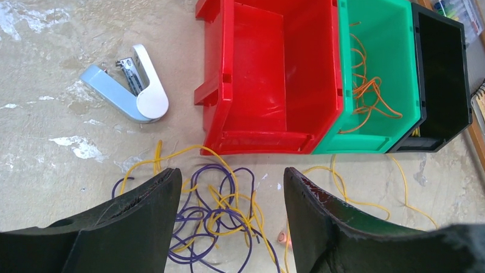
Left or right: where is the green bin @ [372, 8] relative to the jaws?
right
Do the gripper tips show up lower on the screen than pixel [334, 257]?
no
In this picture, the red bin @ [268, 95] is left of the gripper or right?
right
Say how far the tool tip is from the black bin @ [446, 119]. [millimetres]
373
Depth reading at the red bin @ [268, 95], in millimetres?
298
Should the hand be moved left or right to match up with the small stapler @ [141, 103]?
left
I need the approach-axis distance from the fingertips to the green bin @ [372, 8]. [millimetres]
227
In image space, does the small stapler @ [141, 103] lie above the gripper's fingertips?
yes
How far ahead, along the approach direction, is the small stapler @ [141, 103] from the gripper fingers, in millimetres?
77
